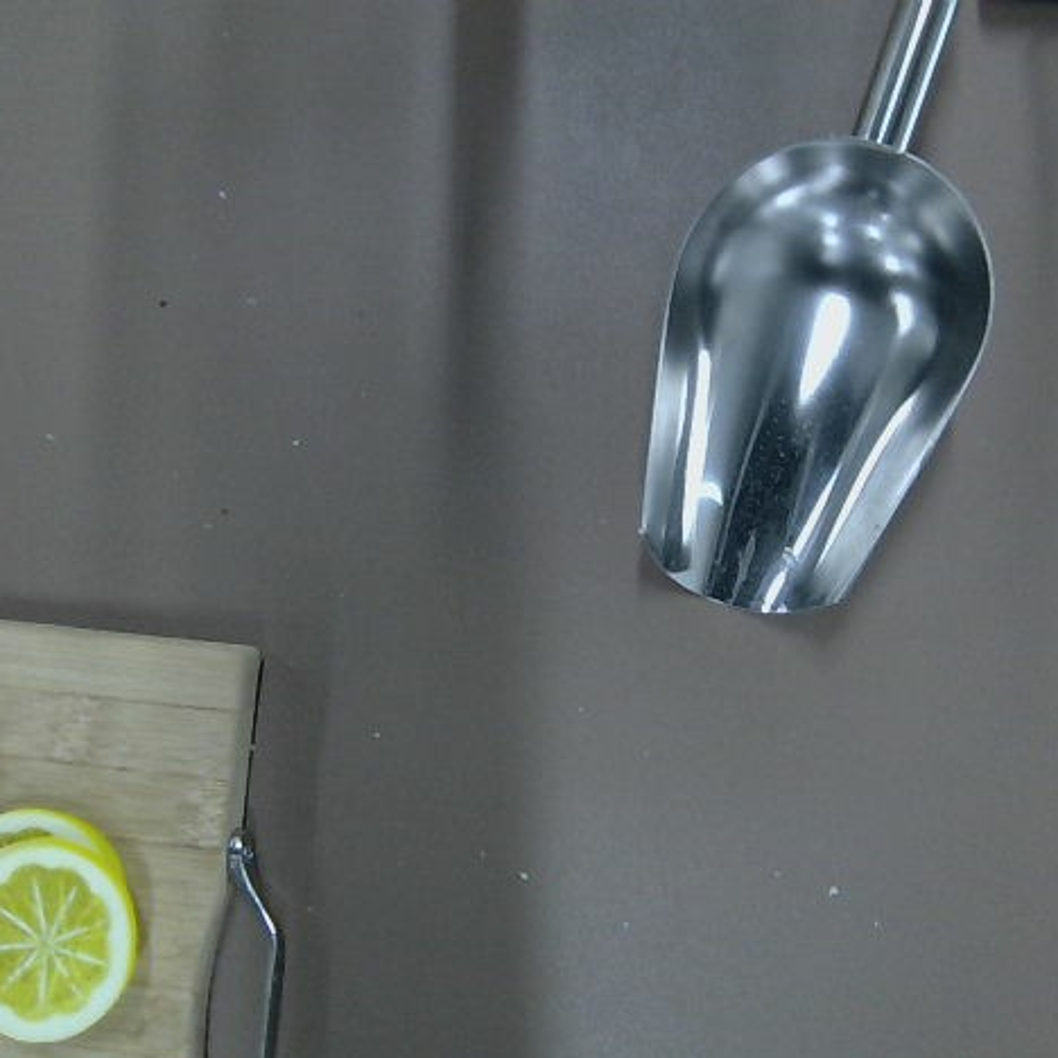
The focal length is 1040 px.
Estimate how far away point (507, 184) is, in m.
0.370
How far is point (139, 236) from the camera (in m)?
0.373
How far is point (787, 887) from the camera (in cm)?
35.3
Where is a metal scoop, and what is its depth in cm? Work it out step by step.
Position in the image: (830, 299)
Edges: (679, 265), (983, 335)
Apparent size = √((983 - 679)² + (335 - 265)²) = 312 px
Actual size ≈ 9.9 cm
Depth = focal length × actual size / apparent size = 1040 × 9.9 / 312 = 33.0 cm
